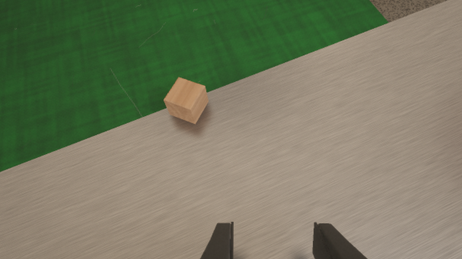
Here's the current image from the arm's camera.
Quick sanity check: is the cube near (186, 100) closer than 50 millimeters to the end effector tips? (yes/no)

No

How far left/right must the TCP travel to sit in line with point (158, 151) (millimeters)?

Left by 65 millimeters

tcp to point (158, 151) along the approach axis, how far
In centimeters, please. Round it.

7 centimeters

